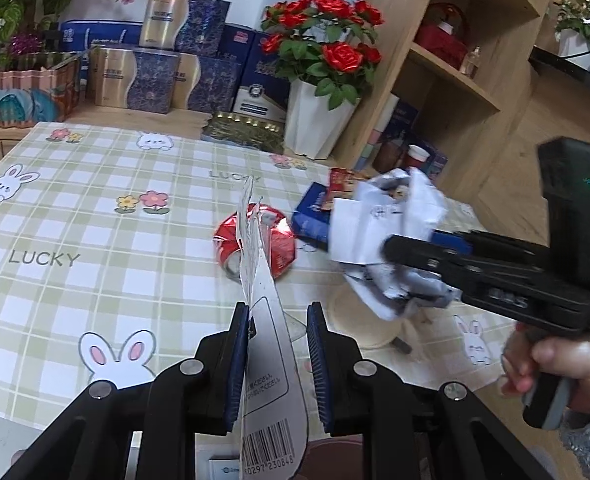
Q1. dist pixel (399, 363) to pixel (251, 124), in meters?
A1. Looks like 0.73 m.

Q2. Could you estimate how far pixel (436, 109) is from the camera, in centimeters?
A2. Somewhere near 98 cm.

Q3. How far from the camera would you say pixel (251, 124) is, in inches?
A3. It's 32 in away.

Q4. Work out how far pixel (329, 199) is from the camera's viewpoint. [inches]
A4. Looks like 17 in.

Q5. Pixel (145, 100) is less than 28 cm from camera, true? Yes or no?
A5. no

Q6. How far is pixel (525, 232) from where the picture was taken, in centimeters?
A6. I'd say 75 cm.

